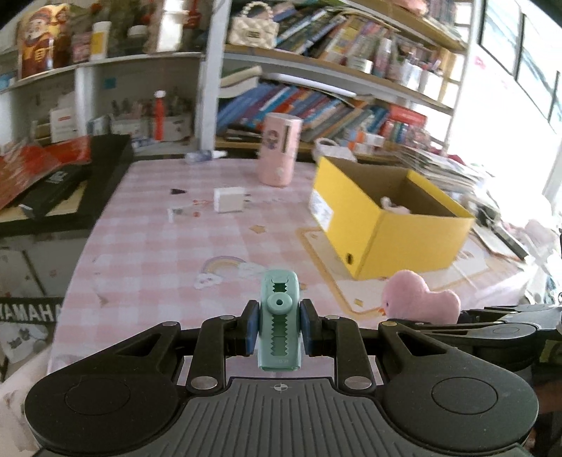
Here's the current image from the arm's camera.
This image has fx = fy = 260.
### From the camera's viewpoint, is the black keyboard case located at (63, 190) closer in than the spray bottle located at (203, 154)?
Yes.

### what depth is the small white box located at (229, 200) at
46.1 centimetres.

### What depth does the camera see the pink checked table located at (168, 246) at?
37.3 centimetres.

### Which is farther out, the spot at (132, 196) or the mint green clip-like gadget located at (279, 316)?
The spot at (132, 196).

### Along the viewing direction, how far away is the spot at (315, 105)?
77.6 centimetres.

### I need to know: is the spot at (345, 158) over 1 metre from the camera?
No.

